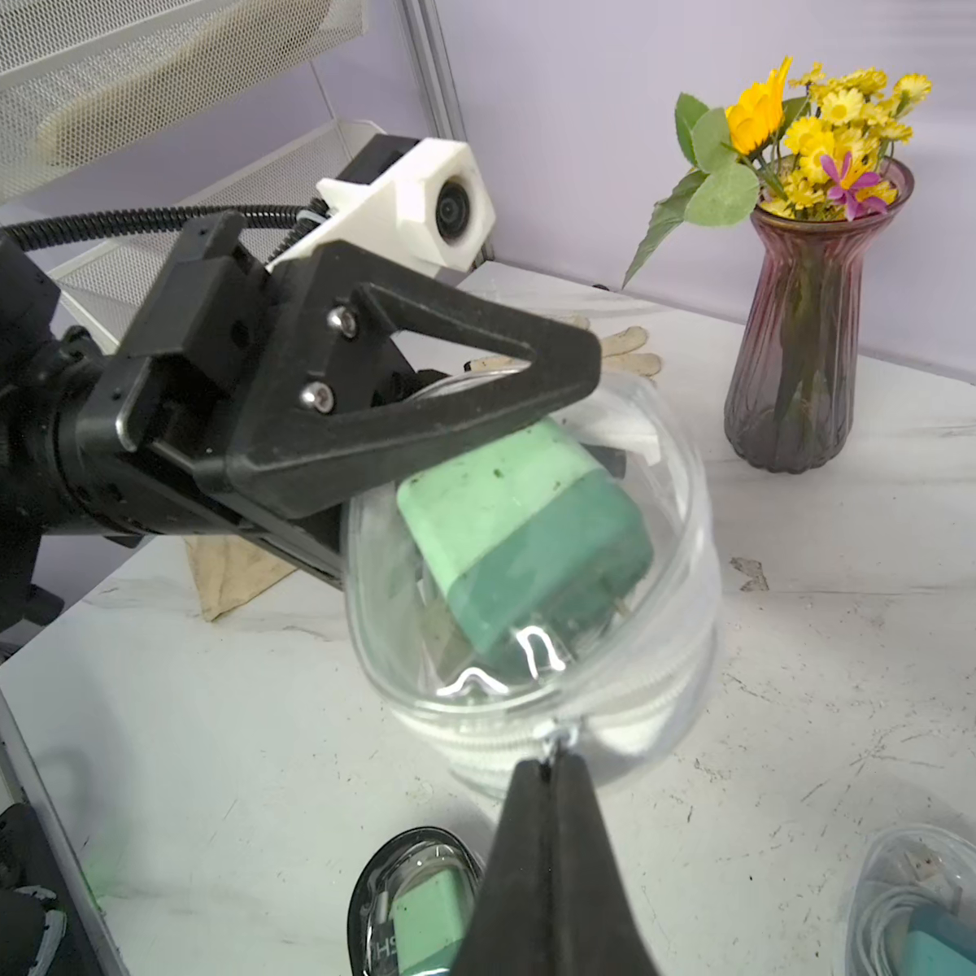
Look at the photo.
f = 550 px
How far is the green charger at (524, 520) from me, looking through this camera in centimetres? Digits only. 11
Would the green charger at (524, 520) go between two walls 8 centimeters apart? Yes.
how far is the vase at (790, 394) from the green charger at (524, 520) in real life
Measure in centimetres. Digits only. 38
